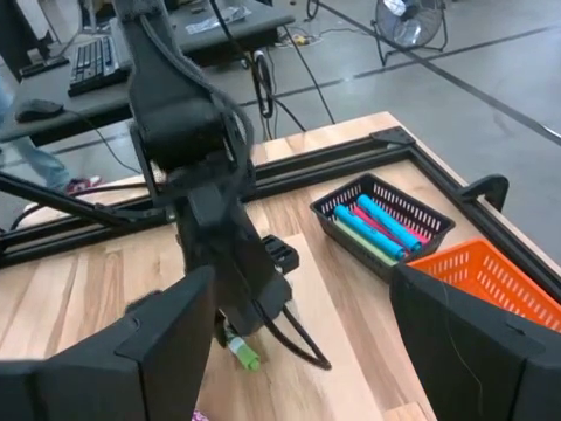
Question: How far do the arm's fingertips sit from the orange basket seen at 471,267 (millimeters)? Answer in JSON.
Answer: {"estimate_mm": 402}

